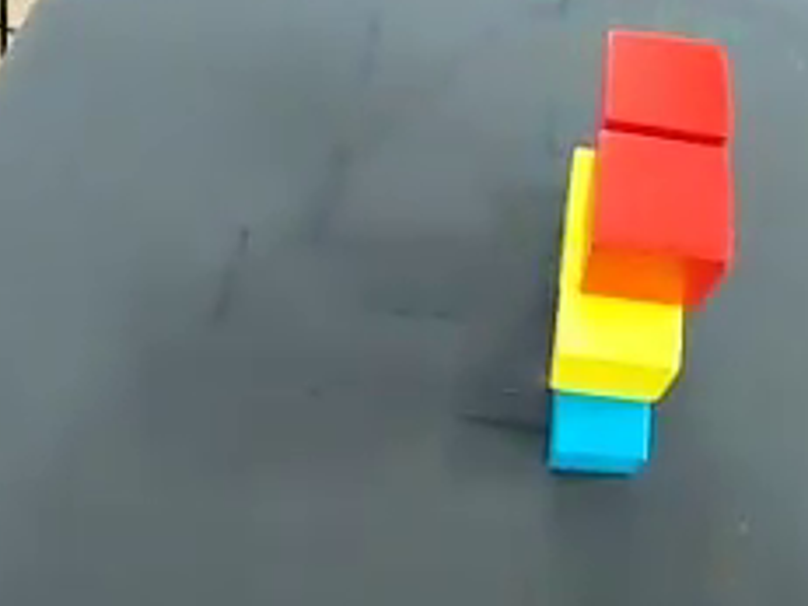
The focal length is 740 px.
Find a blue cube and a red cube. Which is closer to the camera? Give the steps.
Blue cube: pixel (603, 432), depth ≈ 23.0 cm
Red cube: pixel (655, 187), depth ≈ 15.7 cm
Comparison: 15.7 < 23.0
Closer: red cube
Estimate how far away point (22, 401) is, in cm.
27.4
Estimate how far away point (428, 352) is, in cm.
27.2
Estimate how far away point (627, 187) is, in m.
0.157
